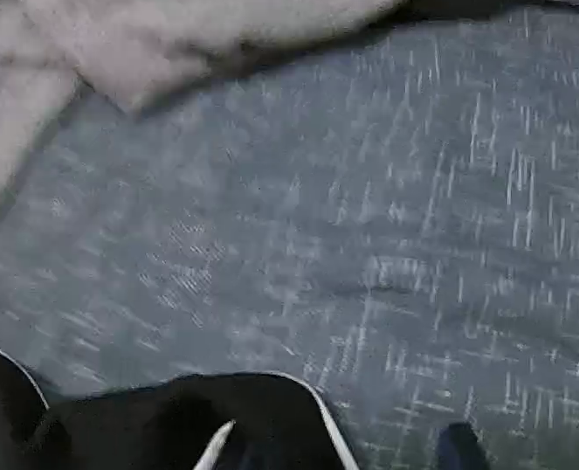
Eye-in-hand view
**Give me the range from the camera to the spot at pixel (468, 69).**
Around 23.9 cm.

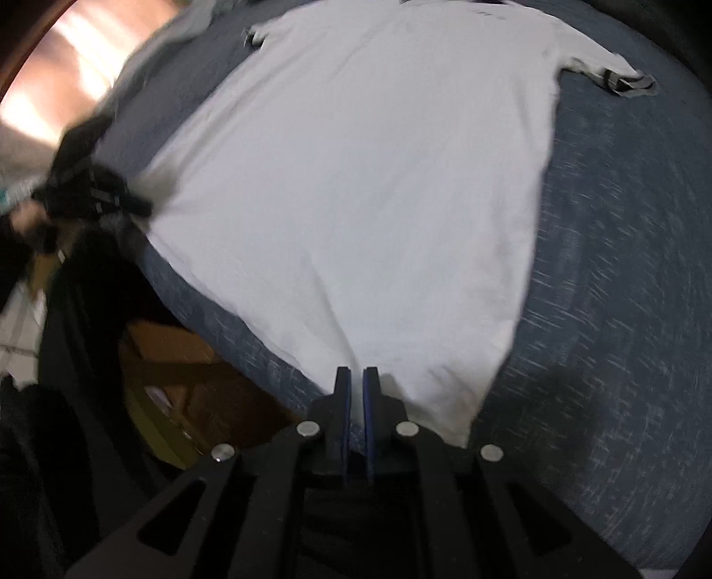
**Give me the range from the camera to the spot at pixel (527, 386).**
Around 11.5 cm.

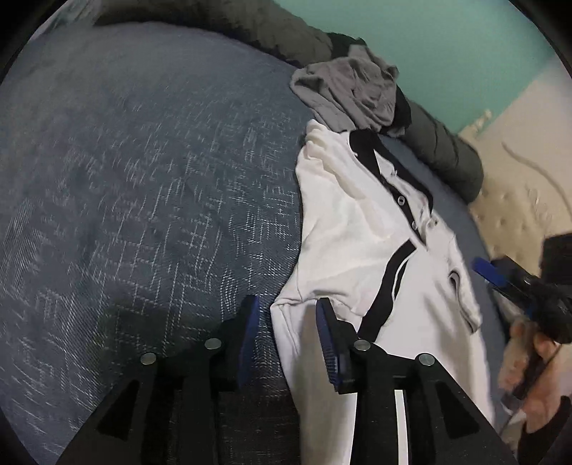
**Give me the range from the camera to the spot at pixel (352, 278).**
Around 14.6 cm.

